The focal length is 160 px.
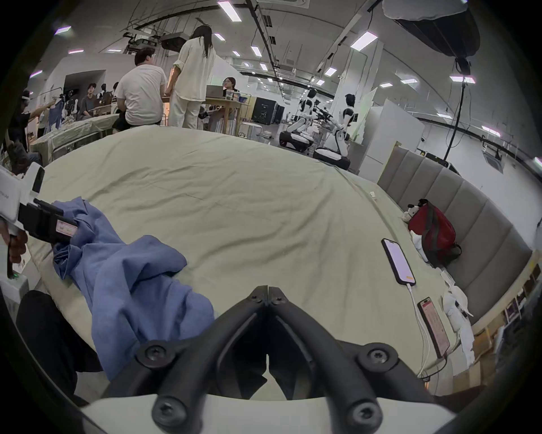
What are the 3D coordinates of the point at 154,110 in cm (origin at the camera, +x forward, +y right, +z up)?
(110.1, -117.5, 107.9)

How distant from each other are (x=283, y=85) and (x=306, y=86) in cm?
109.5

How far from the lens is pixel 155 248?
16.6 cm

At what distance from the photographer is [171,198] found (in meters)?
0.310

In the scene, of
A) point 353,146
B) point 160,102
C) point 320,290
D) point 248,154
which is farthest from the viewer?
point 353,146

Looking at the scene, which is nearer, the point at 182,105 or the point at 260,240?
the point at 260,240

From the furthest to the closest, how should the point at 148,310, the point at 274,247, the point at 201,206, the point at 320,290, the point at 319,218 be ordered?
the point at 319,218 > the point at 201,206 > the point at 274,247 > the point at 320,290 > the point at 148,310

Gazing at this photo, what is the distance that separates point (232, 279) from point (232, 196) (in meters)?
0.221

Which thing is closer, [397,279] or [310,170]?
[397,279]

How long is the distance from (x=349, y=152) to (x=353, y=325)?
12.300 feet

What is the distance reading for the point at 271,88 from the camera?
5.988m

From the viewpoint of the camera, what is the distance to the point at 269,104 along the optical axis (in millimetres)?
6144

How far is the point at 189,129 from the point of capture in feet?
3.039

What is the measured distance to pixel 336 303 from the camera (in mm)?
216

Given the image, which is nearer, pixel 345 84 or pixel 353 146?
pixel 353 146

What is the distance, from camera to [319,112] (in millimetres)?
2616

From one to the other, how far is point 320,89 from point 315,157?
567.7cm

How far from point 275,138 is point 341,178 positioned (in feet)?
13.266

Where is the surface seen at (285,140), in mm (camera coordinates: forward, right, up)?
(3372, 321, 1726)

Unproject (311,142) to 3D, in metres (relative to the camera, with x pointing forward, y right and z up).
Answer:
(3.644, 1.013, 1.862)

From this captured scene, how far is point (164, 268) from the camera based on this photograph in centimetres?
15.1

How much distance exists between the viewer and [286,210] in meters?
0.391

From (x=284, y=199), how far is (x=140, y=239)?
13.74 inches
